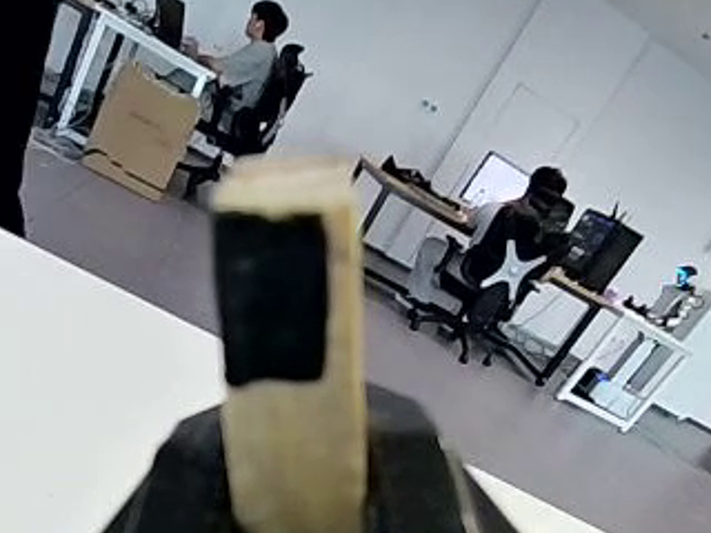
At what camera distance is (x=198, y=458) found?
0.066 metres

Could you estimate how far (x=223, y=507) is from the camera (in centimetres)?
6.1

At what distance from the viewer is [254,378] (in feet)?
0.200

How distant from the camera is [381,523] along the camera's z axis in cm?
6.0

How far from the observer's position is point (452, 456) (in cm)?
6.9

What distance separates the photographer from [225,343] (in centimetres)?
6.1

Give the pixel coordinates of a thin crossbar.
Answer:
(296,325)

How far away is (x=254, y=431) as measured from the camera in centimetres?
6.1
